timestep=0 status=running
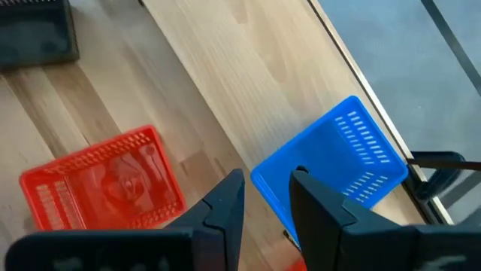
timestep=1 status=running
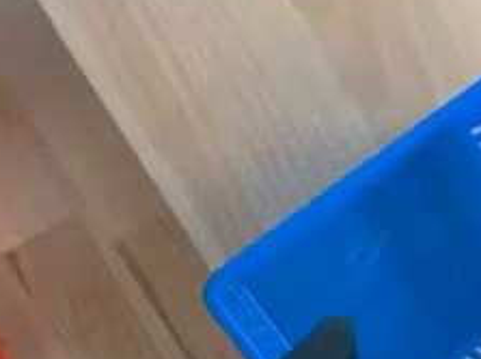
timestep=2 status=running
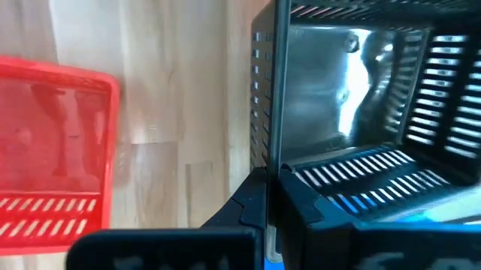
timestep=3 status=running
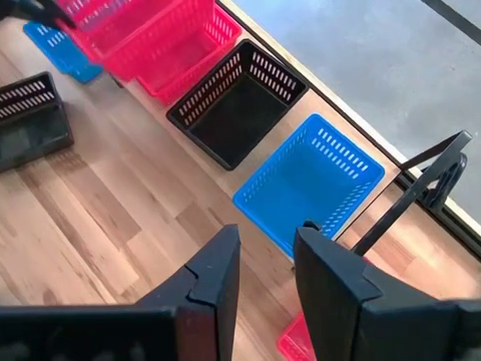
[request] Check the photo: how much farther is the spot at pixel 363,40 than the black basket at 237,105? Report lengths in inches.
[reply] 40.2
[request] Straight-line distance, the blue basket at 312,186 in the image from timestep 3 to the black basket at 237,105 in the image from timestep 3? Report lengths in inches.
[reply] 6.2
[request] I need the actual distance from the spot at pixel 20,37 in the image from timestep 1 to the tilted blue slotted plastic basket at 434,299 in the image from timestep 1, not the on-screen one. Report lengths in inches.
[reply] 8.9
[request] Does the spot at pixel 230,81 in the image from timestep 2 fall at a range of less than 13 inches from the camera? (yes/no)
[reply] yes
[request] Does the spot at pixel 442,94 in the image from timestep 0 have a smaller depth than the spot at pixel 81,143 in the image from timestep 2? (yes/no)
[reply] no
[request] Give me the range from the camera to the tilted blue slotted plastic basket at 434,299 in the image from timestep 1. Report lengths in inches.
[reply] 12.5
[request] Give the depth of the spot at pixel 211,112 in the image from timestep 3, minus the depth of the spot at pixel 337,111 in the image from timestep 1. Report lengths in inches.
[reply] 5.9
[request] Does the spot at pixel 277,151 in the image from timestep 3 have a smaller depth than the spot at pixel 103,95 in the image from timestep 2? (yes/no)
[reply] no
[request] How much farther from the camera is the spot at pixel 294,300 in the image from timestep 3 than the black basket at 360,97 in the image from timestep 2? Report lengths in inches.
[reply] 9.1
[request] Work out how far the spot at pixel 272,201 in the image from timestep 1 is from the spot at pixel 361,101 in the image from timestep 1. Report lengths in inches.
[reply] 2.4
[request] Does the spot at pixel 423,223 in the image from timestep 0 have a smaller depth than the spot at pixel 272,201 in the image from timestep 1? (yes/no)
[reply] no
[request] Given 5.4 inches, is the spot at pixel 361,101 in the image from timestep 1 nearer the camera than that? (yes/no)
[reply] no
